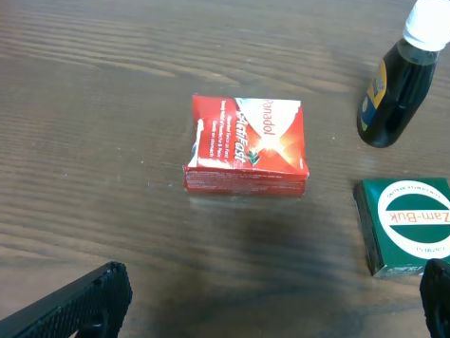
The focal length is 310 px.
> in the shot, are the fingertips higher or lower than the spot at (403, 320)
higher
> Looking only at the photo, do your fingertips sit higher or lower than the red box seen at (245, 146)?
lower
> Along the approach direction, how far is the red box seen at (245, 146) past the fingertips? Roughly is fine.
0.13m
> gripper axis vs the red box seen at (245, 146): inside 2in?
yes
